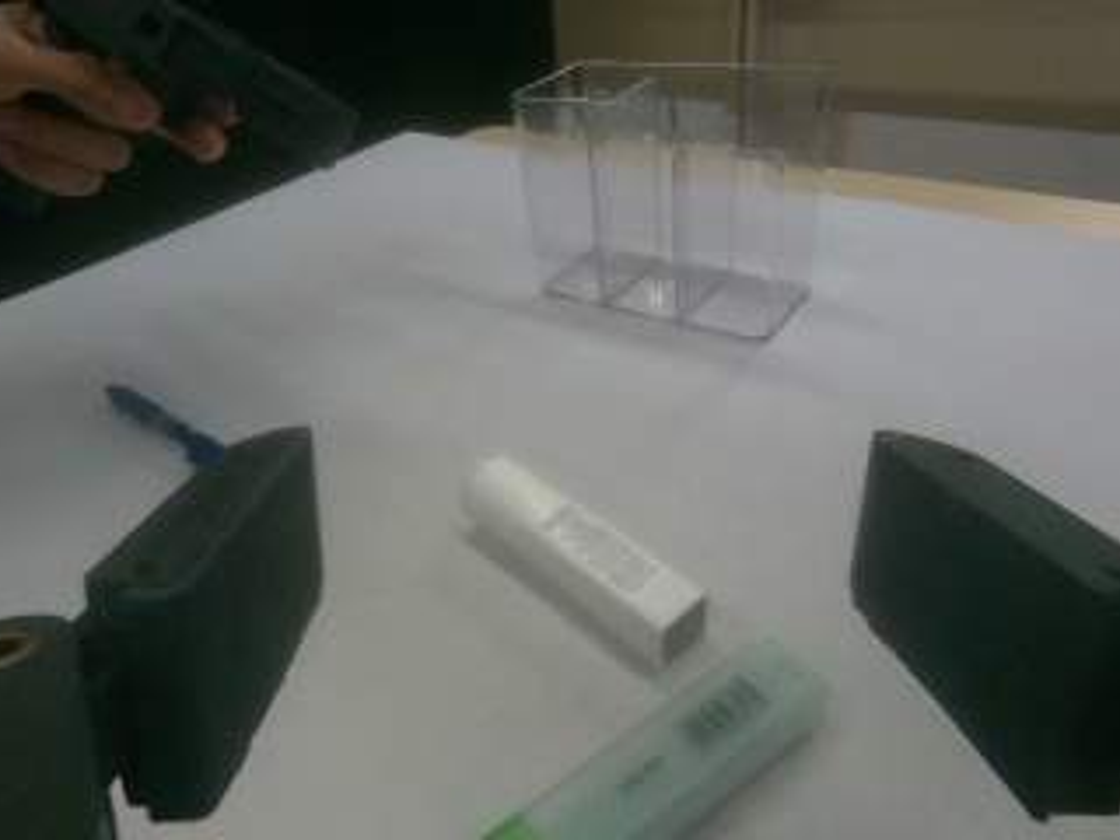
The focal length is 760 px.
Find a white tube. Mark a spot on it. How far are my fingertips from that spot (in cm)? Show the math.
Where the fingertips would meet: at (576, 464), depth: about 11.2 cm
White tube: at (582, 558), depth: about 22.3 cm
Forward = object depth - fingertip depth = 22.3 - 11.2 = 11.1 cm
Right of the fingertips: about 1.1 cm
Down from the fingertips: about 3.4 cm
Total distance = sqrt(forward^2 + right^2 + down^2) = sqrt(11.1^2 + 1.1^2 + 3.4^2) = 11.7 cm
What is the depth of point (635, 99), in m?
0.365
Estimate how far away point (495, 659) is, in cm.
22.4
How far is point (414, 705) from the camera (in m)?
0.215
